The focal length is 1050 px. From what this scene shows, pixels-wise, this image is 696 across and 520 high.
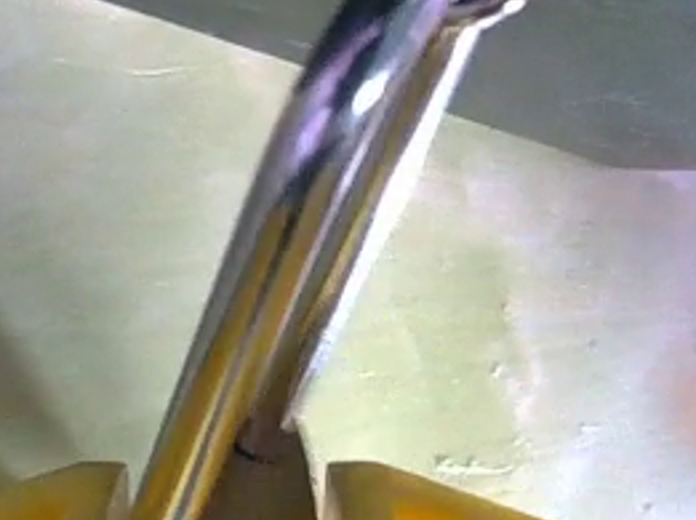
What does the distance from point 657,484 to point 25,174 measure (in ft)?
0.429

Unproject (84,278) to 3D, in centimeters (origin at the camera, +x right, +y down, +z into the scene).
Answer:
(-2.7, 0.2, 10.6)

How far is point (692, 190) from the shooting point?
0.634ft

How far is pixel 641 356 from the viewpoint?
18.4 centimetres

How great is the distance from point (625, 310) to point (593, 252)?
0.046 feet

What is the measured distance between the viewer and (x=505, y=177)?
0.506 feet

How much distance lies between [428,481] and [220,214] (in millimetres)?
43

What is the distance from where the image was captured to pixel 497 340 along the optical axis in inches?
6.13

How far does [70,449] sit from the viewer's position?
0.106m

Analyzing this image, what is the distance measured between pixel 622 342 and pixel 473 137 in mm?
51

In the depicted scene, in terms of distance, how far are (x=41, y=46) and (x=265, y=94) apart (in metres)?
0.030

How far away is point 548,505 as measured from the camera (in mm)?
167

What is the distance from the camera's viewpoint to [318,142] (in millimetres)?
57

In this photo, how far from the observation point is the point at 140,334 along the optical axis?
0.366ft

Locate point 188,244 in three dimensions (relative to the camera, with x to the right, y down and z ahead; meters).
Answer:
(-0.018, -0.002, 0.115)

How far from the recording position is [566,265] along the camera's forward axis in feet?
0.547

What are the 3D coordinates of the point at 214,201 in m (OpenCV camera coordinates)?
(-0.015, -0.007, 0.117)
